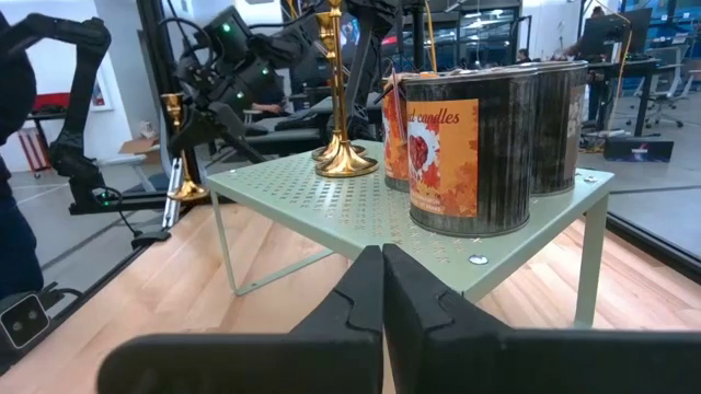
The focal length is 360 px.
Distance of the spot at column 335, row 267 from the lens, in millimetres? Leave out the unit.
487
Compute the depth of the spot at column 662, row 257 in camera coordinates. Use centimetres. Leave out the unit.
43.6
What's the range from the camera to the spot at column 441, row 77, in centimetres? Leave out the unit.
16.4
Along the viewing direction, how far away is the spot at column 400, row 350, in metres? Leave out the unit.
0.080
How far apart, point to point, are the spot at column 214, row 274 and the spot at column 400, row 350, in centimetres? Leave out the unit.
46.5
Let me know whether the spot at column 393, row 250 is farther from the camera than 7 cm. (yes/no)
Yes.
